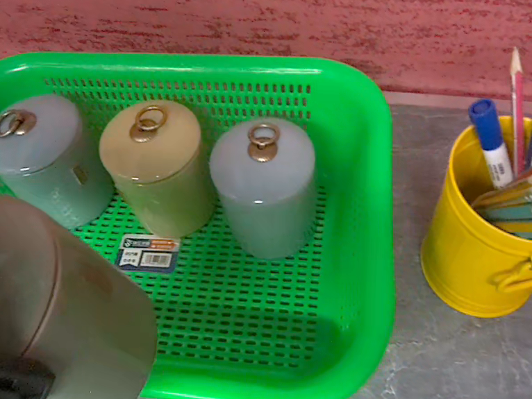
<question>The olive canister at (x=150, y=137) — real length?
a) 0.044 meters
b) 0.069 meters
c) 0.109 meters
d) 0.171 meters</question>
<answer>c</answer>
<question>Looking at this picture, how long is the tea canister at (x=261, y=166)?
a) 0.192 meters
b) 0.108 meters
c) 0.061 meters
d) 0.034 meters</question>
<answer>b</answer>
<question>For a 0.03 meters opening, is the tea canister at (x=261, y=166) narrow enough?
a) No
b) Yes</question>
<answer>a</answer>
